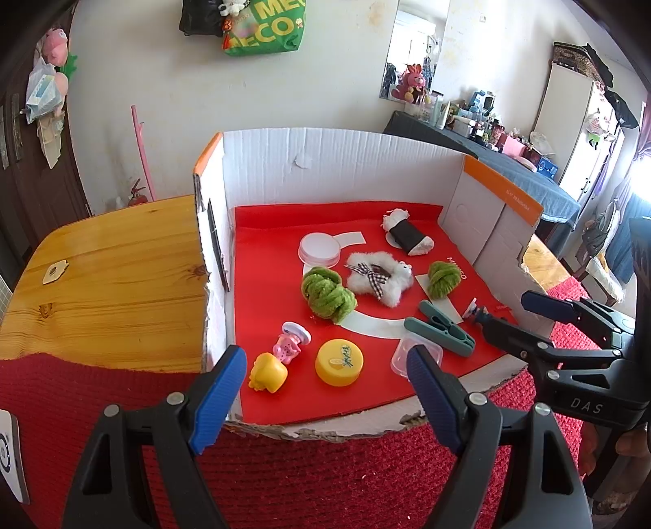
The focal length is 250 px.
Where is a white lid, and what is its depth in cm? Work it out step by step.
Location: (320, 250)
Edge pixels: (299, 248), (339, 251)
Apparent size = √((339 - 299)² + (251 - 248)²) = 40 px
Actual size ≈ 3.7 cm
Distance = focal length · actual size / apparent size = 250 · 3.7 / 40 = 23.1 cm
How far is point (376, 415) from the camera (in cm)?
12.6
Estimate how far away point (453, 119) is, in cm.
95.1
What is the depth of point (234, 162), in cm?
19.6
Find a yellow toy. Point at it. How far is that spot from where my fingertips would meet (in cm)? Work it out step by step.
Where the fingertips would meet: pixel (325, 347), depth ≈ 13.1 cm
Yellow toy: pixel (269, 372), depth ≈ 13.2 cm
Forward = object depth - fingertip depth = 13.2 - 13.1 = 0.1 cm
Right of the fingertips ≈ -3.2 cm
Down from the fingertips ≈ 1.6 cm
Straight-line distance = √(forward² + right² + down²) = √(0.1² + (-3.2)² + 1.6²) = 3.6 cm
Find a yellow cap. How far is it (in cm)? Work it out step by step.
Location: (340, 362)
Edge pixels: (318, 353), (360, 372)
Apparent size = √((360 - 318)² + (372 - 353)²) = 46 px
Actual size ≈ 2.8 cm
Distance = focal length · actual size / apparent size = 250 · 2.8 / 46 = 15.2 cm
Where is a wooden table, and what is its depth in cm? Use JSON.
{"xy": [114, 277], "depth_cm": 19.3}
